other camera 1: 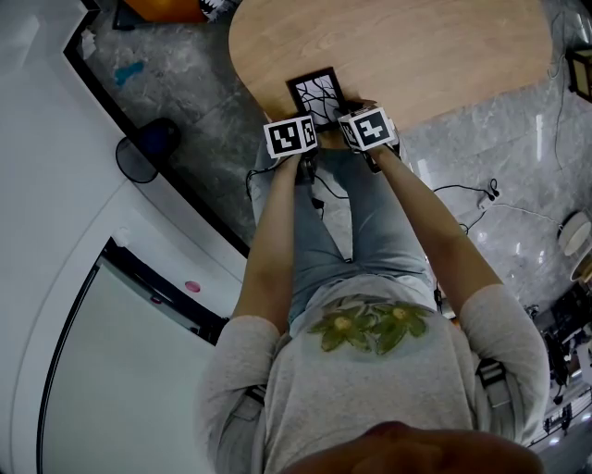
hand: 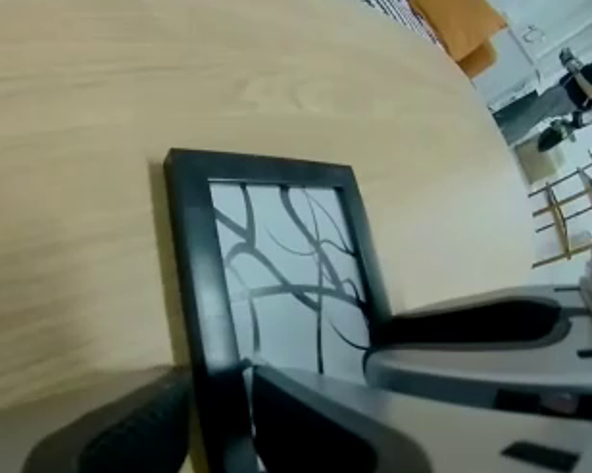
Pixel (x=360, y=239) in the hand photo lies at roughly 0.156 m from the camera.
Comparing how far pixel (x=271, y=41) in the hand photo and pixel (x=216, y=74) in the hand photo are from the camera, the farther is pixel (x=271, y=41) in the hand photo.
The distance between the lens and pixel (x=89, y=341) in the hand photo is 0.080 m.
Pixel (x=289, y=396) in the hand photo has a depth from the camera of 0.078 m.
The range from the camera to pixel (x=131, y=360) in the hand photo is 0.088 m.
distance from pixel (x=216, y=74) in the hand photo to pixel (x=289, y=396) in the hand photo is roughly 0.162 m
